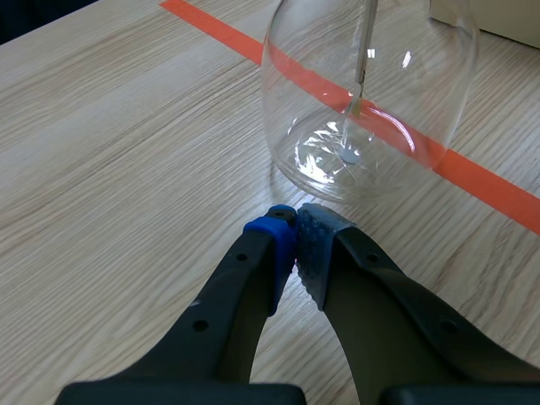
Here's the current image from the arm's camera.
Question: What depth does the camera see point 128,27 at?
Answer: 31.1 cm, roughly.

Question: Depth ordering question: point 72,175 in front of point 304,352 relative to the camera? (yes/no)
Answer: no

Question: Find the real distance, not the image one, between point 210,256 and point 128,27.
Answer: About 24.8 cm.

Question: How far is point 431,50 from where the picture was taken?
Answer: Around 24.6 cm.

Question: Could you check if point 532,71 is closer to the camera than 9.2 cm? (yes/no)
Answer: no

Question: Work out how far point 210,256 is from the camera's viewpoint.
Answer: It's roughly 17.4 cm from the lens.

